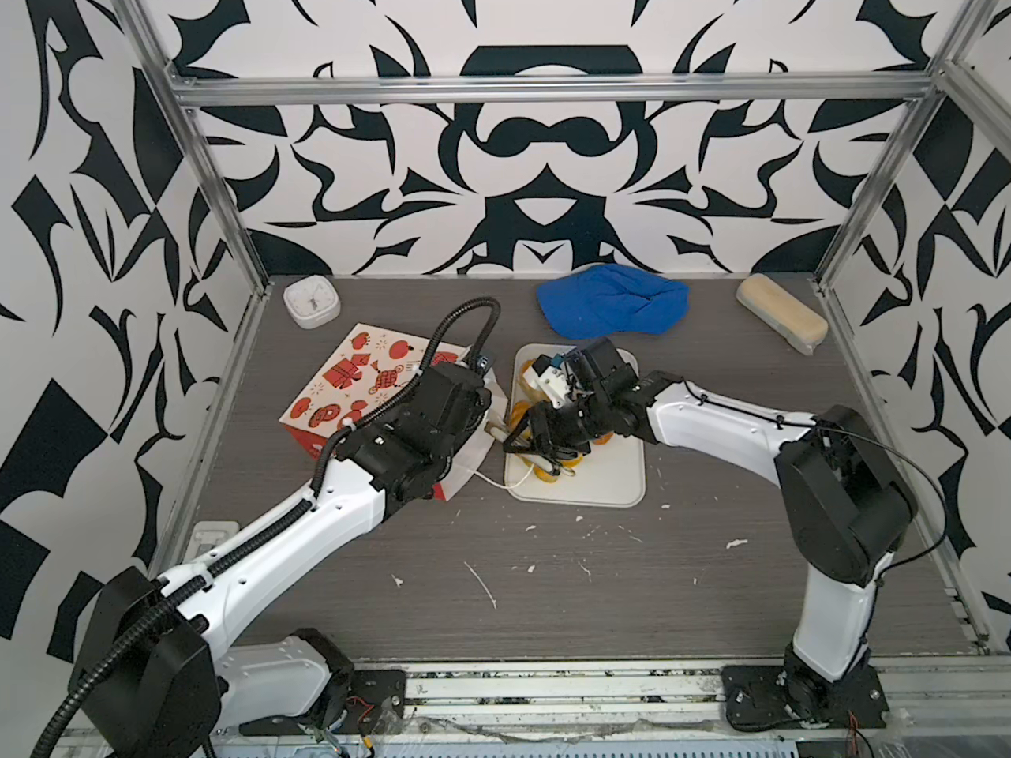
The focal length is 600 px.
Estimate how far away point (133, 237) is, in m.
0.890
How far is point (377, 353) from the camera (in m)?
0.958
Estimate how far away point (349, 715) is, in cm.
73.3
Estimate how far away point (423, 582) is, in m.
0.852
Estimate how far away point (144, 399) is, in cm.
90.6
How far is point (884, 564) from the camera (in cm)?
53.9
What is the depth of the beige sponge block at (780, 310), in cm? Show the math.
True size ≈ 18.7 cm
Opposite edges: (739, 278), (821, 341)
Size in the image = √((821 − 739)² + (341 − 278)²) = 103 px
Depth = focal length × true size / size in the image = 600 × 18.7 / 103 = 108.9 cm
